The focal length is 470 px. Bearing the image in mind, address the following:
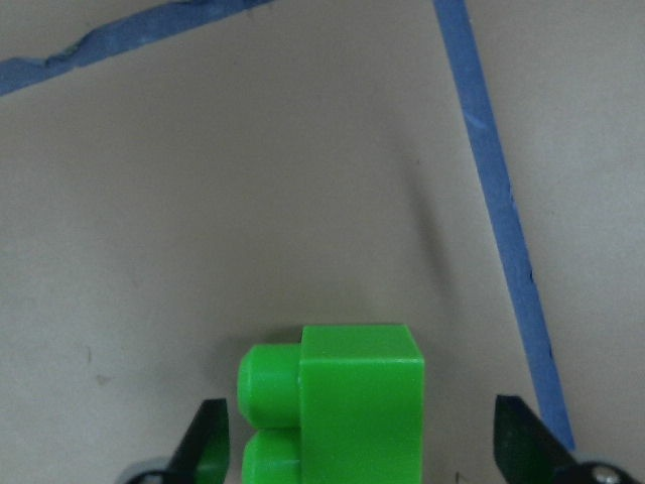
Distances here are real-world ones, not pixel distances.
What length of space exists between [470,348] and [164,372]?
0.11 meters

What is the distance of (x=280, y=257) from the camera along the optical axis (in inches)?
6.59

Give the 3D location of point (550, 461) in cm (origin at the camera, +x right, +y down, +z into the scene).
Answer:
(5.3, 5.2, 11.0)

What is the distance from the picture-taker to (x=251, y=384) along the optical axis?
147 millimetres

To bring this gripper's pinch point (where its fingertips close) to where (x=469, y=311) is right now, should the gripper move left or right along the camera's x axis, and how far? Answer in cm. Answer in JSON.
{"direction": "right", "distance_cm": 4.1}

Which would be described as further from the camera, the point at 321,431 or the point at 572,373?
the point at 572,373

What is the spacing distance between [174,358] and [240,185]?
69 mm

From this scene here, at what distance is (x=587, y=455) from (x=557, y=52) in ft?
0.49

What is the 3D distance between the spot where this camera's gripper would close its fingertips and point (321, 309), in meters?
0.04

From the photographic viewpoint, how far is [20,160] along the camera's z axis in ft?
0.52

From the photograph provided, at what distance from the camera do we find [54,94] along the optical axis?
15.6 cm

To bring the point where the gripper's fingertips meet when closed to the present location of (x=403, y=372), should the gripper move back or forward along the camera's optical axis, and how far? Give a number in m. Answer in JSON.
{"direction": "back", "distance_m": 0.019}

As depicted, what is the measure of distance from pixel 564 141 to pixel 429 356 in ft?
0.29

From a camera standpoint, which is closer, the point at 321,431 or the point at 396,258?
the point at 321,431

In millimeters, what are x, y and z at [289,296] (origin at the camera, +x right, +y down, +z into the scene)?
(-13, 20, 170)

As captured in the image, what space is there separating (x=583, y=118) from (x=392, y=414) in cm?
11.8

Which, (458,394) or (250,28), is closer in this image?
(250,28)

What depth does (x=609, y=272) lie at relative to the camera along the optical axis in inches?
6.69

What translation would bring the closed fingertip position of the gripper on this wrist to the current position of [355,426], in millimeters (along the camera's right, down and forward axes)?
(-2, -1, -17)

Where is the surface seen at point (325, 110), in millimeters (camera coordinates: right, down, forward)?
(0, -44, 158)

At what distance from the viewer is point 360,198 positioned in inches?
6.45

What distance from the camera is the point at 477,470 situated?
0.18m

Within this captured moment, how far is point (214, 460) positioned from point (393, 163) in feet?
0.35

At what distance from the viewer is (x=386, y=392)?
0.465 ft

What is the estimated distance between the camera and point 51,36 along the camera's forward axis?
0.501 ft
